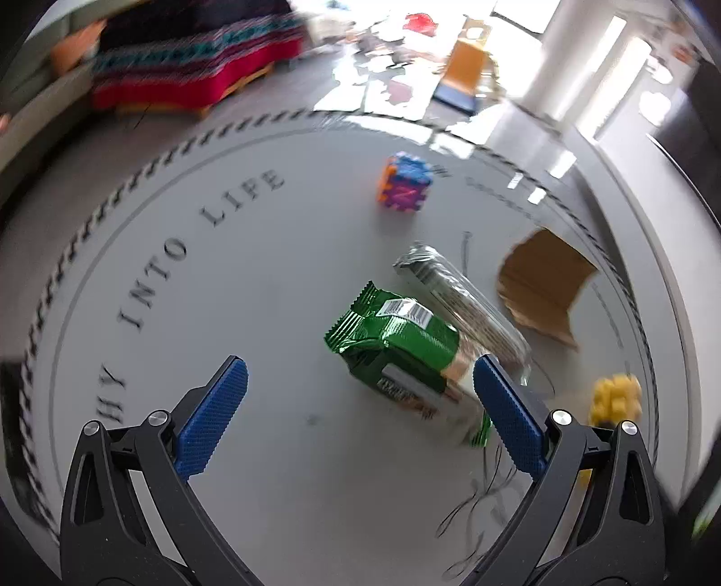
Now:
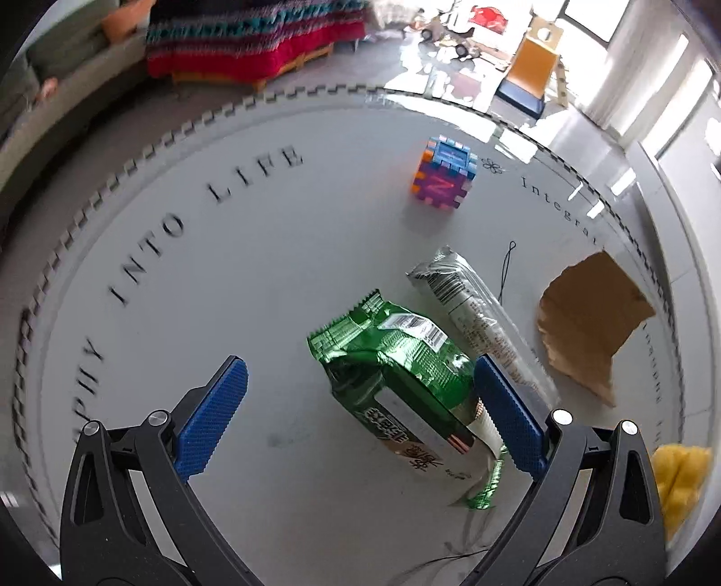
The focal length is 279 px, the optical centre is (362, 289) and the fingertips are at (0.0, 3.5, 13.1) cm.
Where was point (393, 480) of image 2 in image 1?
[408, 433]
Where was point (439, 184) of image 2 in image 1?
[403, 192]
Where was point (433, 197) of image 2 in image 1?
[399, 203]
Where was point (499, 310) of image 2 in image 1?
[468, 284]
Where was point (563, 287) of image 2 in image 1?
[514, 262]
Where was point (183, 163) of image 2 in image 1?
[170, 192]
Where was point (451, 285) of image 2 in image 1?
[429, 268]
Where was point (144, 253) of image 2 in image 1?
[150, 277]
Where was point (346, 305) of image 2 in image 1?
[345, 299]
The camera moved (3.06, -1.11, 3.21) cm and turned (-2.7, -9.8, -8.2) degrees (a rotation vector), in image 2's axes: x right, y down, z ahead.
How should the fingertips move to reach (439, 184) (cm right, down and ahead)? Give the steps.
In image 1: (403, 192)
Lens distortion: too large to triangulate
Depth ~ 18.2 cm
Right of the camera ~ 5.4 cm
Down from the camera ~ -7.4 cm
From the fingertips = (right, down, depth) - fingertips = (5.4, -7.4, 18.2) - (0.0, 3.5, 13.1) = (5.4, -10.9, 5.1) cm
Between the fingers? no
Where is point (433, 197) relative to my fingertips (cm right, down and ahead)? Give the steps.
In image 1: (399, 203)
Lens distortion: too large to triangulate
Depth ~ 19.3 cm
Right of the camera ~ 5.2 cm
Down from the camera ~ -6.8 cm
From the fingertips = (right, down, depth) - fingertips = (5.2, -6.8, 19.3) - (0.0, 3.5, 13.1) = (5.2, -10.3, 6.2) cm
Between the fingers? no
